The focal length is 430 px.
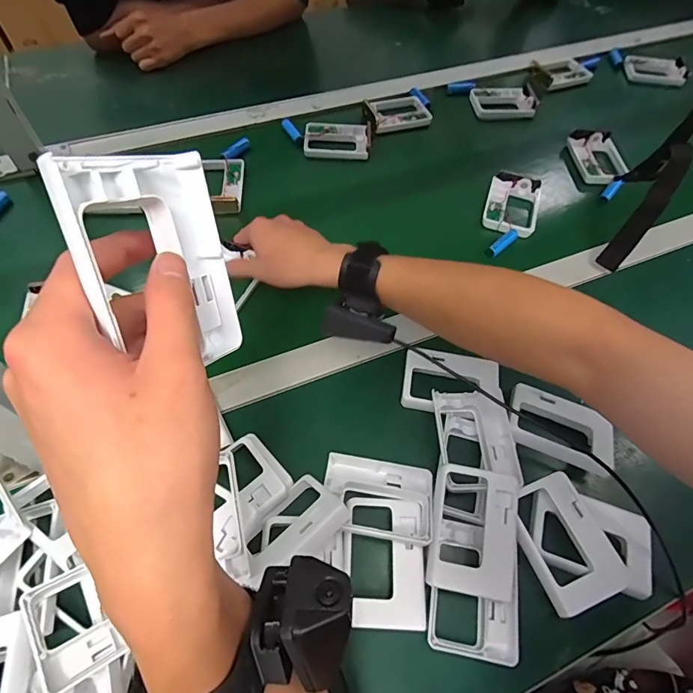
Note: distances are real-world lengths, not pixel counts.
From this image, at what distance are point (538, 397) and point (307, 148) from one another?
1.575ft

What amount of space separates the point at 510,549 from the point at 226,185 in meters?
0.539

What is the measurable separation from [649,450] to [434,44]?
104.6cm

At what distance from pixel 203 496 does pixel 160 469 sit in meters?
0.019

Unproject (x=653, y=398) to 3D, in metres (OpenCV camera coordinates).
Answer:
(0.195, 0.033, 0.272)

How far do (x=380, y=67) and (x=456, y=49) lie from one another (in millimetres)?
177

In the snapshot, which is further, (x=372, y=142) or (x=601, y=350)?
(x=372, y=142)

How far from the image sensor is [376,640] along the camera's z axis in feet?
1.044

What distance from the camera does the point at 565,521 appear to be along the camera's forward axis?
1.167 feet

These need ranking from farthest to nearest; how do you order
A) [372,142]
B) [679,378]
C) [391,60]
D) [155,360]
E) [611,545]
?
[391,60] → [372,142] → [611,545] → [679,378] → [155,360]

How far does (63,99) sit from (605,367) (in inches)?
36.67

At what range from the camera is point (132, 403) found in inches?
5.62

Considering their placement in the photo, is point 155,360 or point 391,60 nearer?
point 155,360

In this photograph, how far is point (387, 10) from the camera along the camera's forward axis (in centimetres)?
95.4

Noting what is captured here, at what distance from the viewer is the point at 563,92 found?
763 millimetres

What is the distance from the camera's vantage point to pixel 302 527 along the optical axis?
1.074 feet

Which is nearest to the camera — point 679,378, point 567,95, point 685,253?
point 679,378

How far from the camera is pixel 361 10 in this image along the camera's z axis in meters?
0.954

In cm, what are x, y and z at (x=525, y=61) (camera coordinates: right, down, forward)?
(36.2, -57.5, 86.4)

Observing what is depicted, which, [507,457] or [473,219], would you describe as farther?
[473,219]

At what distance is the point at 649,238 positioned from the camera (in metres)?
0.790

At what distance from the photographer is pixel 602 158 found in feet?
2.169

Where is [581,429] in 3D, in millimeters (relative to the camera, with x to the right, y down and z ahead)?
(224, 79, 406)
